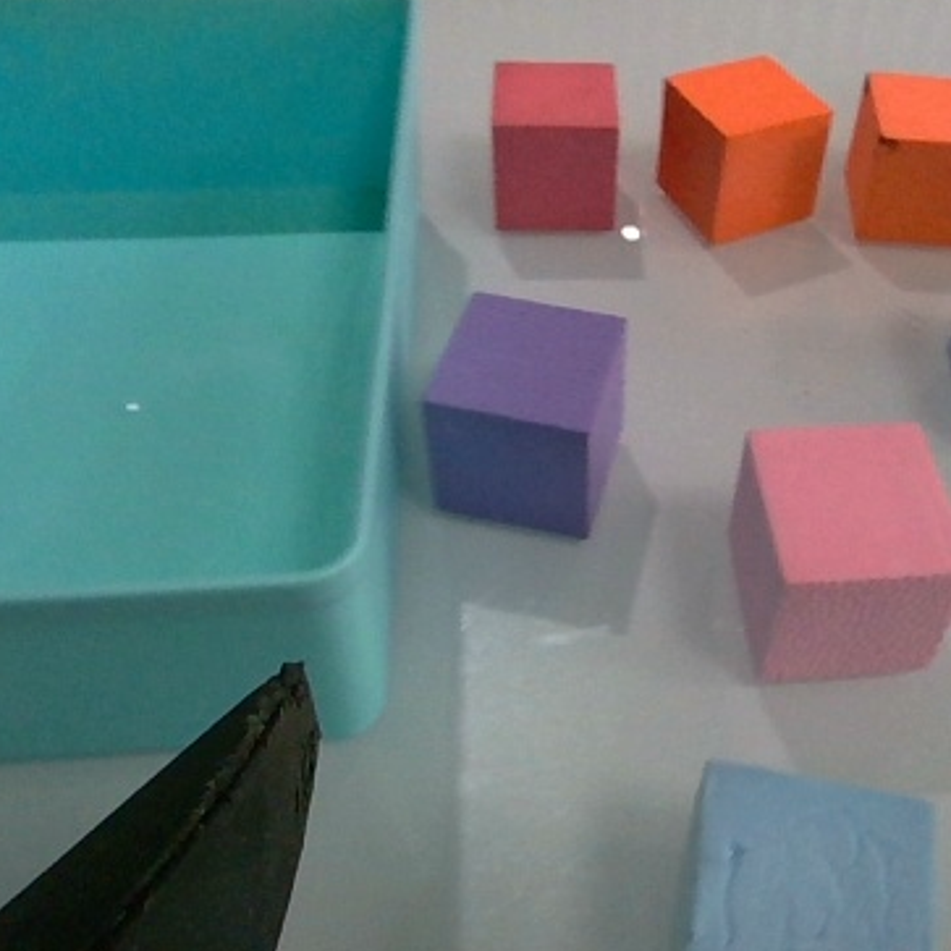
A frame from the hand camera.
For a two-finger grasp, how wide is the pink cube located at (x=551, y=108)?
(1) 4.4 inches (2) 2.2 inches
2
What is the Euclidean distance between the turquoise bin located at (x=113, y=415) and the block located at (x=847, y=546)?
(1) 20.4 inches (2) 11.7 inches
2
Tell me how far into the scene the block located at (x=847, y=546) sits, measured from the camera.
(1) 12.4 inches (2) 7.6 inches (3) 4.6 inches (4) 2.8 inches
1
